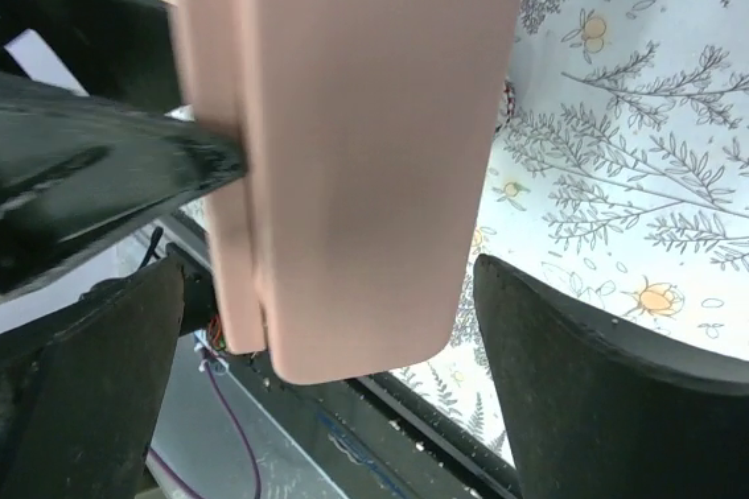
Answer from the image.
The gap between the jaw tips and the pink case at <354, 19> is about 7 centimetres.
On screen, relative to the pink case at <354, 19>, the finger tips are lower.
